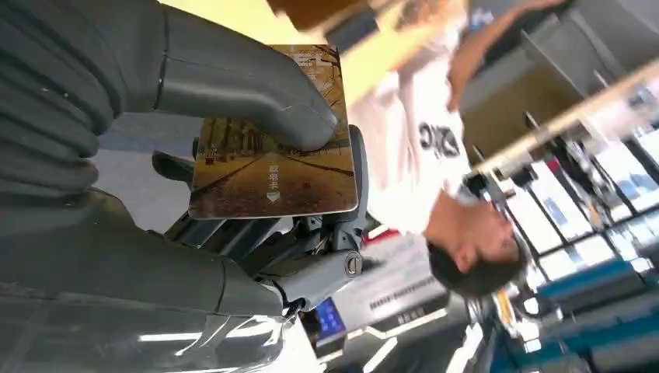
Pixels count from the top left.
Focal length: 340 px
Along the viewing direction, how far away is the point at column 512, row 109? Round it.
Its depth is about 266 centimetres.
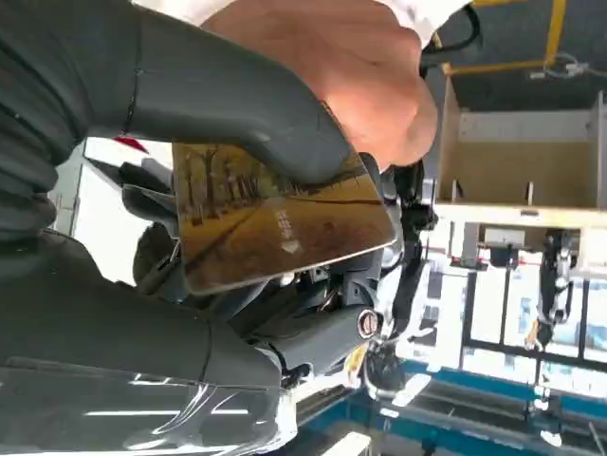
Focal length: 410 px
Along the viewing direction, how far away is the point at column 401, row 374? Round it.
Its depth is about 189 centimetres.
